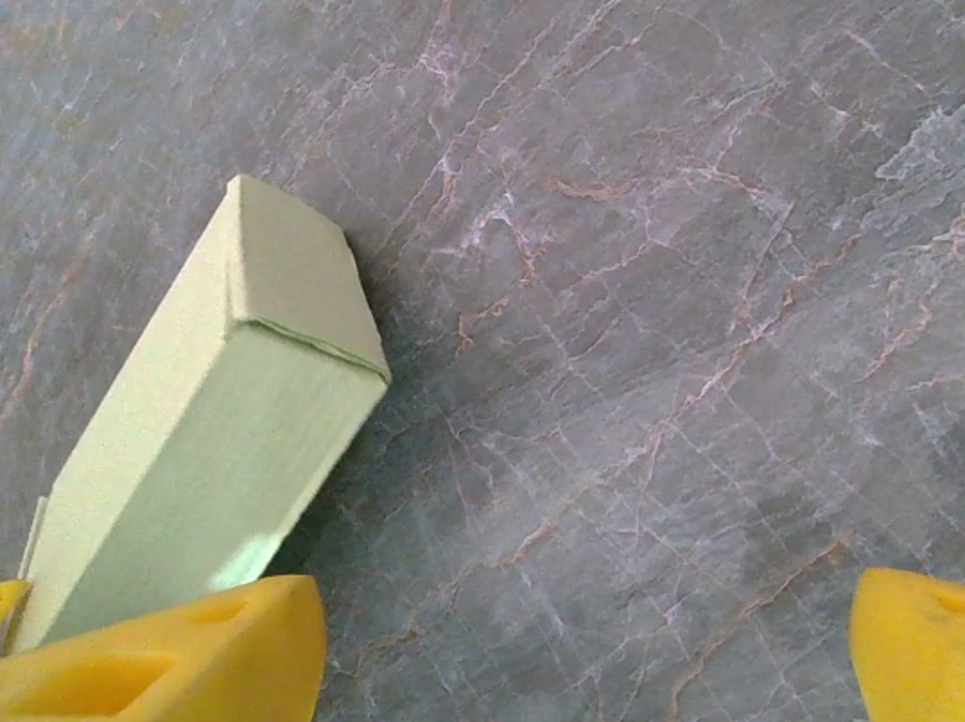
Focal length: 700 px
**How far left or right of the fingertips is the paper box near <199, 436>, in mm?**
left 93

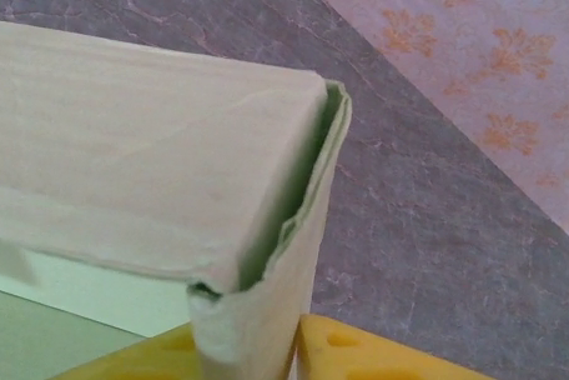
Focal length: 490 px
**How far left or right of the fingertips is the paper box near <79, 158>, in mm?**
left 26

